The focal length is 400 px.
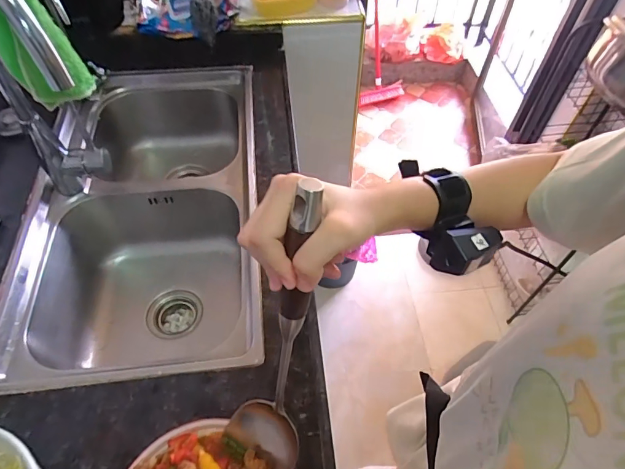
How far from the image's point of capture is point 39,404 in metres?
0.517

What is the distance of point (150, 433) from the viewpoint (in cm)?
49.2

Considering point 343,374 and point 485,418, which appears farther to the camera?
point 343,374

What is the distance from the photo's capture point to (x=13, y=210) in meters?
0.734

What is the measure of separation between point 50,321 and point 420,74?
2.319 meters

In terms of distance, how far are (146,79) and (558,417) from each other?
1.034 m

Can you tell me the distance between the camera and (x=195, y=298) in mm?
854

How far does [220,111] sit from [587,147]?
84.6cm

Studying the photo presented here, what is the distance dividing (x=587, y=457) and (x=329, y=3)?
3.536 feet

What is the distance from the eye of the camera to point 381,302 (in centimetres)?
140.4

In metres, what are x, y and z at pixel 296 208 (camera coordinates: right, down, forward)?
(-0.010, -0.015, 0.267)

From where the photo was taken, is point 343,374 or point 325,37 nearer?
point 325,37

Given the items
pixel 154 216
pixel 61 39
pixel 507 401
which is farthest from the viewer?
pixel 154 216

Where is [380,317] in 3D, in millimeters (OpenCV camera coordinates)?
(245, 303, 1403)

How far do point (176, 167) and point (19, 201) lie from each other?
0.363 metres

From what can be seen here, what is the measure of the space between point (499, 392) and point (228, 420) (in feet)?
1.059

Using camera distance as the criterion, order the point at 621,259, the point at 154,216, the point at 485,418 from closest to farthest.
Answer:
the point at 621,259
the point at 485,418
the point at 154,216

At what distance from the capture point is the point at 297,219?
0.266 meters

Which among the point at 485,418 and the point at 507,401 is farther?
the point at 485,418

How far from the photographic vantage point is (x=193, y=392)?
1.719 ft

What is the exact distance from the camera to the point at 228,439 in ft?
1.493

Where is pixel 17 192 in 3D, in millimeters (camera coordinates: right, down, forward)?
(-524, -68, 762)

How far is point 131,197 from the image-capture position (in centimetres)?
79.7
